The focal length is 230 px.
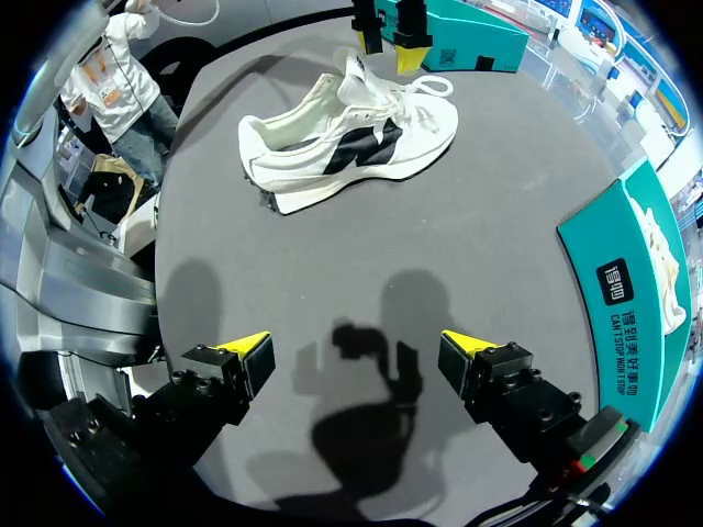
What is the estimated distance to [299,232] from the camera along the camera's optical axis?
10.97 inches

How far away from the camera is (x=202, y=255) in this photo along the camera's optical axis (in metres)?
0.28

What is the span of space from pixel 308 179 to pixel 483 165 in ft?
0.81

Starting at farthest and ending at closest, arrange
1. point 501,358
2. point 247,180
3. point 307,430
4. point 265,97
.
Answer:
point 265,97
point 247,180
point 307,430
point 501,358

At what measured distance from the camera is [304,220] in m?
0.28

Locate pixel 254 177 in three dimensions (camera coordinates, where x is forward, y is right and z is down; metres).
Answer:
(0.228, -0.112, -0.083)

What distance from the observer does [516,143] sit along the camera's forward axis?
0.973 ft

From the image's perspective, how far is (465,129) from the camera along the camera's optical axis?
0.31m

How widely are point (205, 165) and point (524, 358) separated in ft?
1.57

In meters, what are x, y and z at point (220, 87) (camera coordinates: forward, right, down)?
(0.443, -0.383, -0.464)

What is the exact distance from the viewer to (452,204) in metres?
0.27

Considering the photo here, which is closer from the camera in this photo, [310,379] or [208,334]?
[310,379]

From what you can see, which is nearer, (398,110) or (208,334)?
(398,110)

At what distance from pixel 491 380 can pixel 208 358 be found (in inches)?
3.95

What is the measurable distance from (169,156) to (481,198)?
24.45 inches

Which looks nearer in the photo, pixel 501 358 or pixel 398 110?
pixel 501 358

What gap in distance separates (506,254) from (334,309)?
218mm

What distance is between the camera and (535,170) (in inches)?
10.94

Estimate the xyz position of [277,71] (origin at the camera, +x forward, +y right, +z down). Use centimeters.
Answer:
(42.4, -19.8, -45.0)

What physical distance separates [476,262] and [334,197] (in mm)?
192

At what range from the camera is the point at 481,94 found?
1.115 feet

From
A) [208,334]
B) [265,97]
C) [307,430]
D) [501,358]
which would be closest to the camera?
[501,358]

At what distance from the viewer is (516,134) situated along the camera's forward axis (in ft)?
0.99
